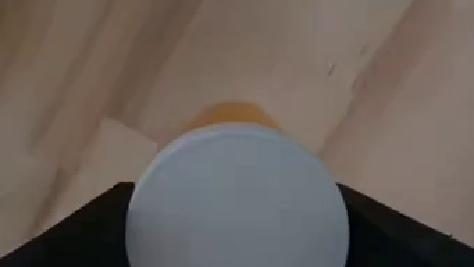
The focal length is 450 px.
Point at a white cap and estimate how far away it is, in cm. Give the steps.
Location: (238, 223)
Edges: (127, 232), (348, 232)
Size in the image = 348 - 127 = 221 px
True size ~ 4.3 cm
Depth = focal length * true size / size in the image = 450 * 4.3 / 221 = 8.8 cm
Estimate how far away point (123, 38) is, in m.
0.29
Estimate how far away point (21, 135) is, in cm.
31.2
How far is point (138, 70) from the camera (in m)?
0.29
